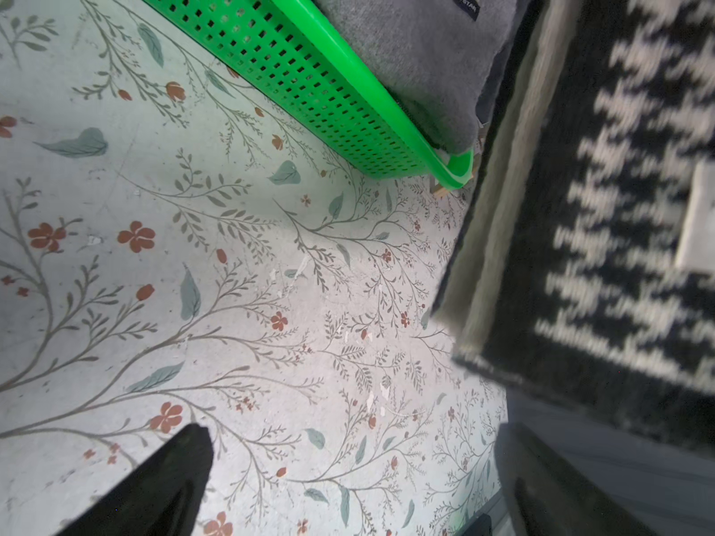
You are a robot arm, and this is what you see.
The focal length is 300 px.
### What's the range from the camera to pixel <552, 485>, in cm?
The depth is 7.0 centimeters.

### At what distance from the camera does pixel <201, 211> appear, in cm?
The camera is 19.3 centimeters from pixel <201, 211>.

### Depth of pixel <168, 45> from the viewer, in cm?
Maybe 18.8 centimeters.

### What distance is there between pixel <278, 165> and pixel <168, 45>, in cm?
It's about 9.6 centimeters.

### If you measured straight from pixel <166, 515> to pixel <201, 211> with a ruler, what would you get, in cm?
I get 15.7 centimeters.

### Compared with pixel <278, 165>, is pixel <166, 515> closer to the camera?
yes

